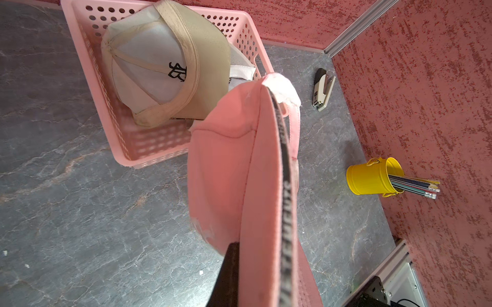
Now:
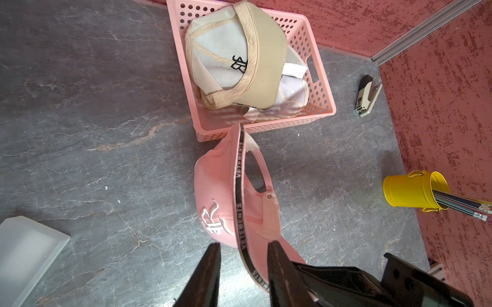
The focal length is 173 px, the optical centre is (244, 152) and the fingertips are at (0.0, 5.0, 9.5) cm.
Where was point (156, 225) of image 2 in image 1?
[86, 282]
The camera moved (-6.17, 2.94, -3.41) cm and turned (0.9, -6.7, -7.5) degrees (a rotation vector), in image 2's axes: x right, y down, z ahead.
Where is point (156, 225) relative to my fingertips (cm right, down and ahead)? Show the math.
Same point in image 1: (86, 282)
Lens distortion: small
With the camera's turn undone = (86, 282) rotated by (-0.9, 6.7, 7.5) degrees = (104, 255)
Shift in x = 104 − 156 = -52 px
Pixels from centre = 104 − 244 = -140 px
Depth = (focal length × move right − pixels from centre × move ahead) / shift = (173 × (-6.17) − (-140) × (-3.41)) / (-52) = (-1067.41 − 477.4) / (-52) = -1544.81 / (-52) = 29.7 cm
Right of the camera ≈ -15.0 cm
Down from the camera ≈ 11.7 cm
From the fingertips = (right, down, depth) − fingertips = (-15.0, 11.7, 29.7) − (0.0, 5.0, 9.5) = (-15.0, 6.7, 20.2) cm
Would the fingertips close on that exact spot? no
